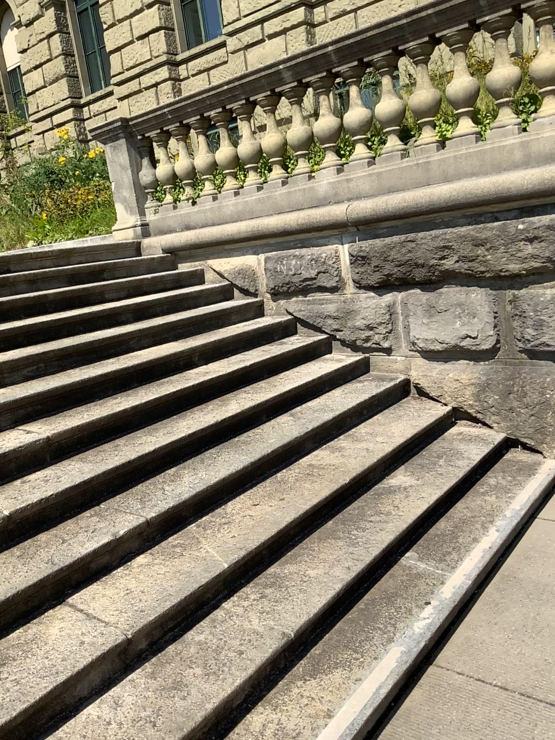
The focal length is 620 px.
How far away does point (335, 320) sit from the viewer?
447 centimetres

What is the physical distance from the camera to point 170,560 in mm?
2408

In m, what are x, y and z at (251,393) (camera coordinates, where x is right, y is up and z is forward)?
(-0.15, -0.19, 3.70)

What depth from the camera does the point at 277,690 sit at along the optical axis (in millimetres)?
2039

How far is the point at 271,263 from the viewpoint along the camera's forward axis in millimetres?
4660

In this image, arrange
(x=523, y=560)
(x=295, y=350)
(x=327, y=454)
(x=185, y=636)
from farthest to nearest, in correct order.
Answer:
(x=295, y=350), (x=327, y=454), (x=523, y=560), (x=185, y=636)

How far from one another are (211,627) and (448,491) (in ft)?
5.15

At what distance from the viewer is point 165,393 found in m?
3.49

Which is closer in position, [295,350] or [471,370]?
[471,370]

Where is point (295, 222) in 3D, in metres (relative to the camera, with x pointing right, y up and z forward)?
(0.14, 1.02, 4.50)

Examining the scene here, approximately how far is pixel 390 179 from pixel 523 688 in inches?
123

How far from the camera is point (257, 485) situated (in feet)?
9.82

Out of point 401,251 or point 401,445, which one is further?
point 401,251

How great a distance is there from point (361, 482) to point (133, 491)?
119 cm

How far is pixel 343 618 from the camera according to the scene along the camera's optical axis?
2.38m

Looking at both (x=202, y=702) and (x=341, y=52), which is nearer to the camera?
(x=202, y=702)

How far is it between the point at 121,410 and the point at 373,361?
1.86m

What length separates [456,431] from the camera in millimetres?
3803

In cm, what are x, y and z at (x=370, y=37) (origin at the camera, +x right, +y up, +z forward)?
(62, 214, 405)

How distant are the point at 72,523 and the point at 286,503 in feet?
3.07

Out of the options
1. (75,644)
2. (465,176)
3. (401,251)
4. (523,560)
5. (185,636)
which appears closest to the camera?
(75,644)

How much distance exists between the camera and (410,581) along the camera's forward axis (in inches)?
101

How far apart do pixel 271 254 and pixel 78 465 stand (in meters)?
2.40
